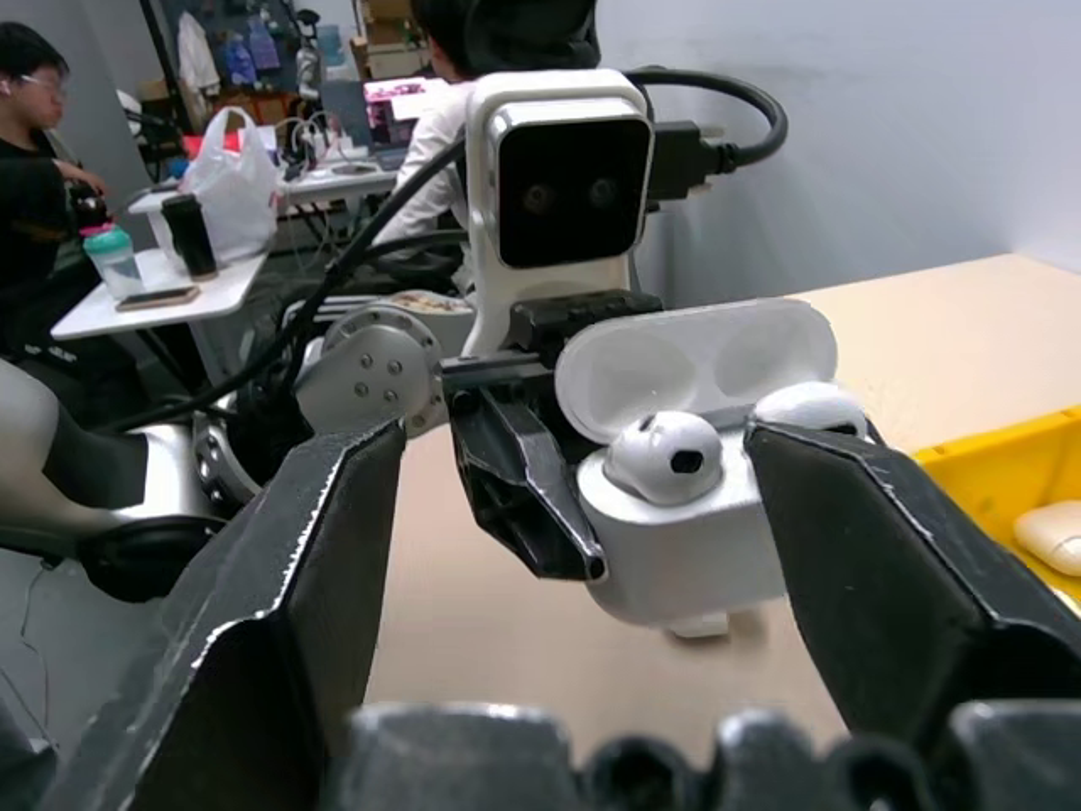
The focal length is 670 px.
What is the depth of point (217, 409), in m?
0.284
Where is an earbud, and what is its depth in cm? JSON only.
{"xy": [662, 460], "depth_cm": 11.6}
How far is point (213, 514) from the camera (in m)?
0.290
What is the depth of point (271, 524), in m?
0.066
